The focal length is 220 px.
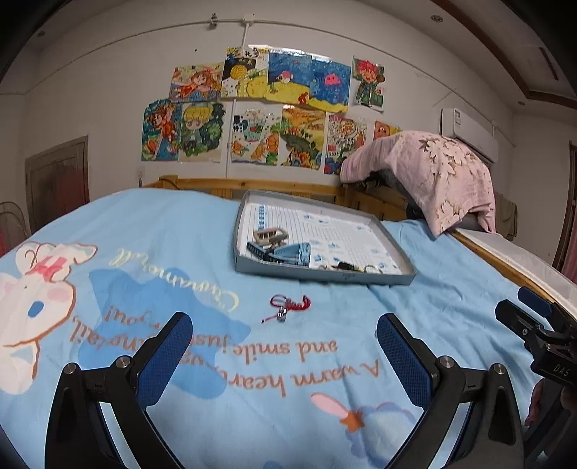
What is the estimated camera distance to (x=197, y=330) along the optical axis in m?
0.220

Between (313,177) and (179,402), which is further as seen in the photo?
(313,177)

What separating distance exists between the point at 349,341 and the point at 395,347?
6.96 inches

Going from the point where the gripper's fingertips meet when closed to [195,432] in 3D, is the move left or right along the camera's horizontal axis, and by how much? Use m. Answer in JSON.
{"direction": "left", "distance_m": 0.065}

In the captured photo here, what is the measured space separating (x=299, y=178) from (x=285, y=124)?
0.332 meters

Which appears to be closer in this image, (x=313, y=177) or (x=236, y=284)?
(x=236, y=284)

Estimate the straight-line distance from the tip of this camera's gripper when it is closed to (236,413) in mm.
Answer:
102

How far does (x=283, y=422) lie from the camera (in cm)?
14.7

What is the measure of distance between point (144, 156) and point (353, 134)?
1271 mm

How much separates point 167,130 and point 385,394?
1.410 meters

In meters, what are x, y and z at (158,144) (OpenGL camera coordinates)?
(-0.734, 0.617, -1.026)

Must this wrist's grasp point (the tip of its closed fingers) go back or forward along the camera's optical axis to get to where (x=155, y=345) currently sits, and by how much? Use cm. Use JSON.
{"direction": "back", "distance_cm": 5.9}

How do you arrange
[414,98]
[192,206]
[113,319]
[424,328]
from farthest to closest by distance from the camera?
[414,98] > [192,206] > [424,328] > [113,319]

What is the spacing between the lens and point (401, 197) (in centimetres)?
85.4

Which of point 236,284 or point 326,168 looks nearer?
point 236,284

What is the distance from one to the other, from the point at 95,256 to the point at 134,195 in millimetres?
236

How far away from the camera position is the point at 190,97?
0.947 metres

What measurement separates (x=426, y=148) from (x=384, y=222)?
344 millimetres

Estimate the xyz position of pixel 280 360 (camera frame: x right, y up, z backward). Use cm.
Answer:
(-0.5, -11.4, -21.3)

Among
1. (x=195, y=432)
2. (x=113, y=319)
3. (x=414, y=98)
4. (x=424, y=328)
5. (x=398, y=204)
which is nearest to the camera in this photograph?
(x=195, y=432)

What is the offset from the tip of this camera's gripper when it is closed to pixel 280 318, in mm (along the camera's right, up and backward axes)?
(-6, -51, -143)

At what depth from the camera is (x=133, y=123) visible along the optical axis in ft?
3.056

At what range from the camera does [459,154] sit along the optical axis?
1.843 ft

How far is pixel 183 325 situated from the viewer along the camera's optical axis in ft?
0.314

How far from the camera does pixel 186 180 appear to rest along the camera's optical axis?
1117mm

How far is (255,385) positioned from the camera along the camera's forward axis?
0.183 meters

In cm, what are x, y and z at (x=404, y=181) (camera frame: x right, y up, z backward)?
(42.3, 24.8, -68.0)
